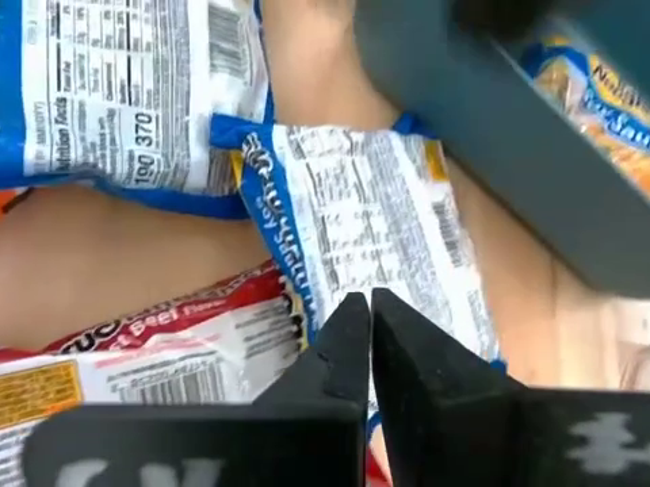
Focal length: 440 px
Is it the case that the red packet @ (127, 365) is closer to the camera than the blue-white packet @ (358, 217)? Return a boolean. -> True
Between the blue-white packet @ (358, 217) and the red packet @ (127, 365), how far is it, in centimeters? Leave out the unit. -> 9.4
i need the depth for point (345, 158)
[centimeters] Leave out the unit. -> 17.0
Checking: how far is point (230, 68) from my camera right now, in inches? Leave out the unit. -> 6.5
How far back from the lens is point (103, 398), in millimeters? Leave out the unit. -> 128
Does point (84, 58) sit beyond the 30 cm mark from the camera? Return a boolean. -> False
